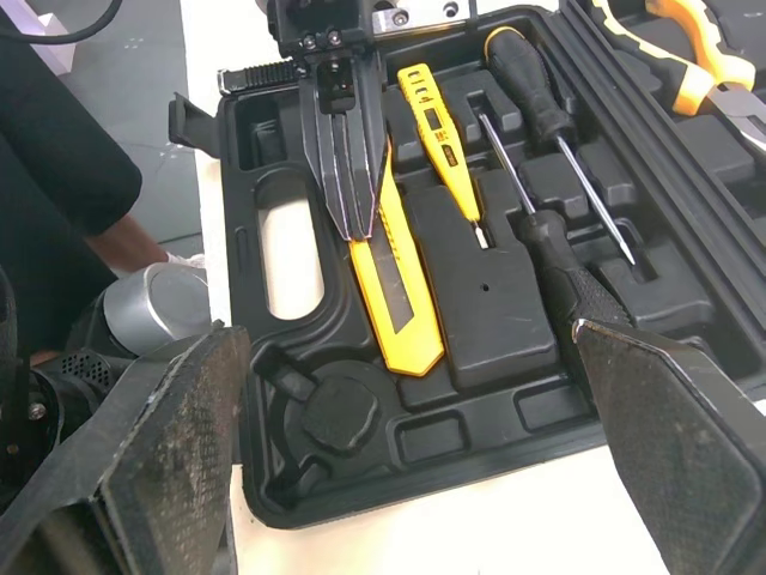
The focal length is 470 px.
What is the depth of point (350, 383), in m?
0.180
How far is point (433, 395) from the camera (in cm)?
17.5
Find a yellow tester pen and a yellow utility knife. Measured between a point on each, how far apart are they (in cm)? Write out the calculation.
Yellow tester pen: at (437, 131), depth ≈ 23.1 cm
Yellow utility knife: at (387, 262), depth ≈ 20.2 cm
Offset across the image ≈ 7.1 cm
Depth offset = 23.1 - 20.2 = 2.9 cm
Distance = √(offset across the image² + depth offset²) = √(7.1² + 2.9²) = 7.7 cm
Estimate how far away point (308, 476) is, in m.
0.170
